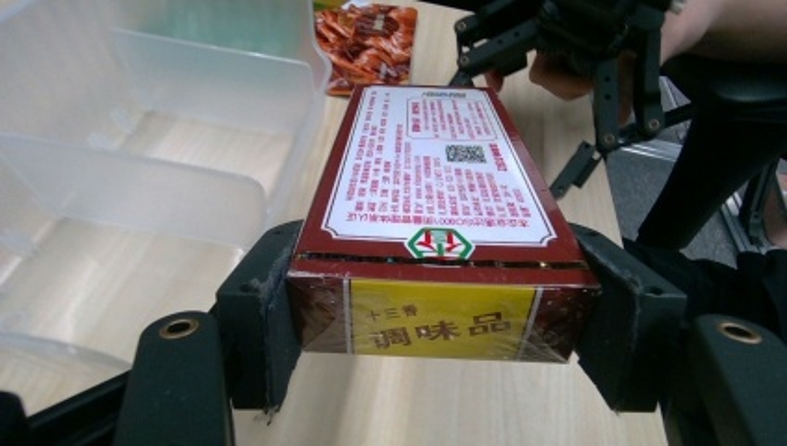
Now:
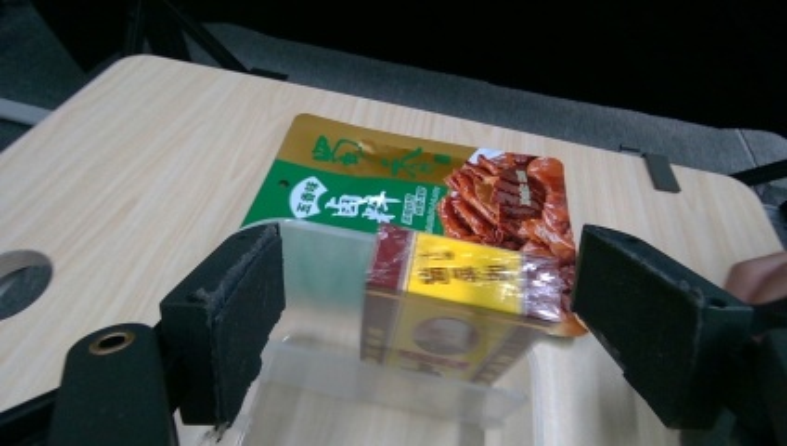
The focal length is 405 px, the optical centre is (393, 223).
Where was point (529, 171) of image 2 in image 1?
[389, 15]
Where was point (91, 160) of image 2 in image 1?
out of view
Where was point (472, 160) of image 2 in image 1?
[344, 6]
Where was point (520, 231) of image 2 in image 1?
[367, 41]
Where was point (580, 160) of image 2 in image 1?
[436, 14]
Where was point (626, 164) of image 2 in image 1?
hidden
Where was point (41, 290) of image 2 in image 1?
out of view
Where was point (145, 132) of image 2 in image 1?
out of view
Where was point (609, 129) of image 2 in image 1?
hidden
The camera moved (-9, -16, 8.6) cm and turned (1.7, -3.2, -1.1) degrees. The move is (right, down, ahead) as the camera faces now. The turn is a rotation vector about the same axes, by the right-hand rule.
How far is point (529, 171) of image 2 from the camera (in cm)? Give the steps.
In image 1: (389, 15)
Lens distortion: small
Corrected for the turn = (389, 15) rotated by (-1.7, 3.2, 1.1) degrees = (415, 30)
Disparity in y = 30 − 171 = -141 px
Pixels from centre = 30 − 223 = -193 px
Depth = (focal length × move down − pixels from centre × move ahead) / disparity = (405 × (-16) − (-193) × 8.6) / (-141) = (-6480 − (-1659.8)) / (-141) = -4820.2 / (-141) = 34.2 cm
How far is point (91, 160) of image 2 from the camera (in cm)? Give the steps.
In image 1: out of view, so can't triangulate
Depth by eye ≈ 30.6 cm
